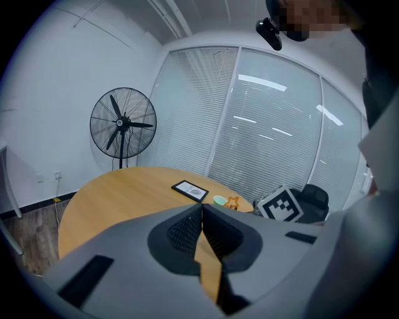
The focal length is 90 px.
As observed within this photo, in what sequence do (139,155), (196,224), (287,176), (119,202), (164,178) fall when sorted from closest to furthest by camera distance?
(196,224), (119,202), (164,178), (287,176), (139,155)

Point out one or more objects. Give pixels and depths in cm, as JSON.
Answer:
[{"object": "floor fan", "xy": [123, 125], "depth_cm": 79.5}]

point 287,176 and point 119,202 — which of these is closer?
point 119,202

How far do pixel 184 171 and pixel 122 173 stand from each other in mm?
532

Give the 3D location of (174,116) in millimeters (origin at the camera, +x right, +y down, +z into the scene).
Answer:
(-305, -504, 1035)

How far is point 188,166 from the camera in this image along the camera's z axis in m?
1.036

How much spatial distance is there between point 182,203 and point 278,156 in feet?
3.000

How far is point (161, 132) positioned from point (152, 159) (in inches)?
15.09

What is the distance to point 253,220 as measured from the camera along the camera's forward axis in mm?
62

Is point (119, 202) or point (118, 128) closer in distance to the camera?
point (119, 202)

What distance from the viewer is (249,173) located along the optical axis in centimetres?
84.8

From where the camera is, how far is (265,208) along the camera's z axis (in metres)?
0.135

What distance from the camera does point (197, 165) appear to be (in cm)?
100.1

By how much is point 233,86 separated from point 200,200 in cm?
109.1

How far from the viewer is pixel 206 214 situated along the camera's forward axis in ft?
0.320

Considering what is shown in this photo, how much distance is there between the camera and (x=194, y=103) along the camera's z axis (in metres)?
0.948

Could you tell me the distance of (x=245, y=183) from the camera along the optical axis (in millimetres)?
864

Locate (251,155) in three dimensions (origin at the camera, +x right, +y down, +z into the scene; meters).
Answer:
(0.480, -0.032, 0.828)
